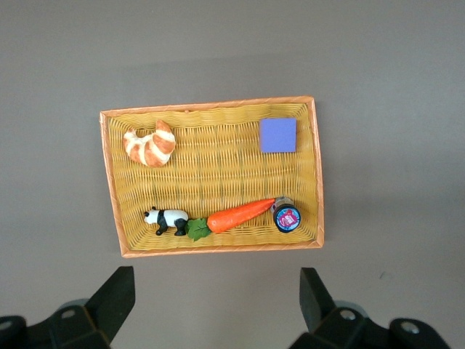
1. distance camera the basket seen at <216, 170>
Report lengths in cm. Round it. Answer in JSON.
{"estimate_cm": 59}
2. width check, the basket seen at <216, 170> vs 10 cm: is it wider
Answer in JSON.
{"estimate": true}
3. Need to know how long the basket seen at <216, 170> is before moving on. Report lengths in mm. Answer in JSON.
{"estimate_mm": 401}
